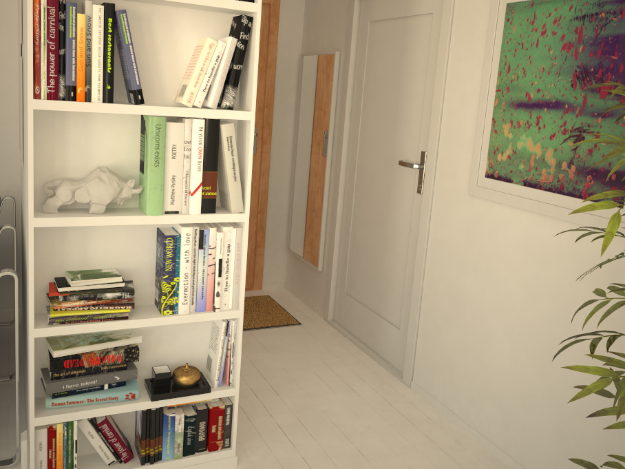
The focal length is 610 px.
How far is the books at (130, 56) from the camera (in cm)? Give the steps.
Opposite edges: (117, 10), (137, 104)
Physical span ≈ 31.3 cm
Apparent span = √((137 - 117)² + (104 - 10)²) = 96 px
Distance = focal length · physical span / apparent span = 610 · 31.3 / 96 = 198.9 cm
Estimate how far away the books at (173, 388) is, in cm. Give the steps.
Opposite edges: (146, 390), (207, 381)
Physical span ≈ 22.5 cm
Apparent span = √((207 - 146)² + (390 - 381)²) = 62 px
Distance = focal length · physical span / apparent span = 610 · 22.5 / 62 = 221.4 cm
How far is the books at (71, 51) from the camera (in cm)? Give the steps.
Opposite edges: (71, 2), (70, 101)
Physical span ≈ 30.8 cm
Apparent span = √((71 - 70)² + (101 - 2)²) = 99 px
Distance = focal length · physical span / apparent span = 610 · 30.8 / 99 = 189.8 cm
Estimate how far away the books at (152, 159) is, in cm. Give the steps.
Opposite edges: (153, 116), (151, 215)
Physical span ≈ 33.9 cm
Apparent span = √((153 - 151)² + (215 - 116)²) = 99 px
Distance = focal length · physical span / apparent span = 610 · 33.9 / 99 = 208.9 cm
